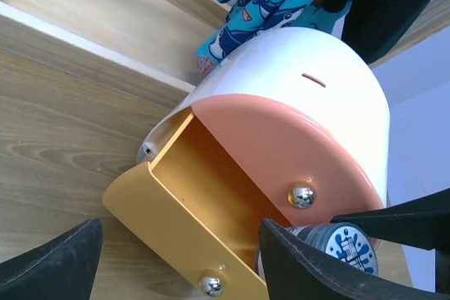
**Question:** How far is the chrome knob seen at (301, 195) from my fingertips? [millimetres] Number only.
**Answer:** 144

